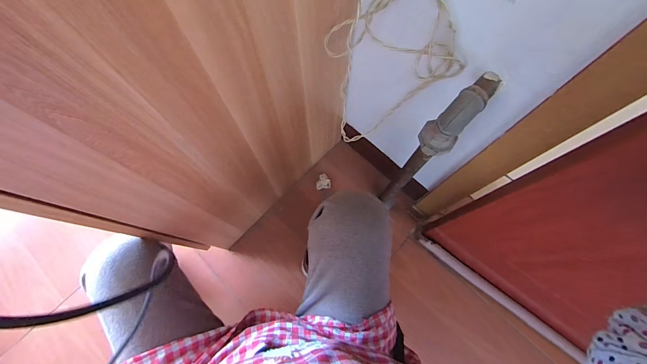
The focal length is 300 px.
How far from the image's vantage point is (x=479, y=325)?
0.84 meters

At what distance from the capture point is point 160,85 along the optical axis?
32.7cm

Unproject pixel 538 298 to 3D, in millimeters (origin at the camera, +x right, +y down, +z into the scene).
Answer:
(511, 277, 719)

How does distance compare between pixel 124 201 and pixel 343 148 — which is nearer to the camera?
pixel 124 201

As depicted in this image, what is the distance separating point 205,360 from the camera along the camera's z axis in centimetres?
47.5

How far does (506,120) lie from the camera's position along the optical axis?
469mm

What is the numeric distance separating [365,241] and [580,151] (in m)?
0.30

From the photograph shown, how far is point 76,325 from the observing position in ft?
2.90

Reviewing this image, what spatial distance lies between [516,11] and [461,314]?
77.8 cm

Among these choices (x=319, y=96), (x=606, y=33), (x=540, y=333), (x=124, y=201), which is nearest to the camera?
(x=606, y=33)

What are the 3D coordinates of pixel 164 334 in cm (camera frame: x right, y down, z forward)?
(-24.9, 23.9, 47.4)

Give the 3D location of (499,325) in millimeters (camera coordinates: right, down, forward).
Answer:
(476, 389, 821)

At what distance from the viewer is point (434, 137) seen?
48.9 cm

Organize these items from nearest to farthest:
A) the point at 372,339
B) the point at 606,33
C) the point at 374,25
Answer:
1. the point at 606,33
2. the point at 372,339
3. the point at 374,25

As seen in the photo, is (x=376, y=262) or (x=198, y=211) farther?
(x=198, y=211)

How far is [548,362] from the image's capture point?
75.0cm

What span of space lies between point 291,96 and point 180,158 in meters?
0.23

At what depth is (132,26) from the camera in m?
0.26

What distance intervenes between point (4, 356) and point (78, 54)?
3.754ft

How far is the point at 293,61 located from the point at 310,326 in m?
0.44

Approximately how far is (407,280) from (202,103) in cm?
76.5

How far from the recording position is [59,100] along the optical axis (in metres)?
0.26
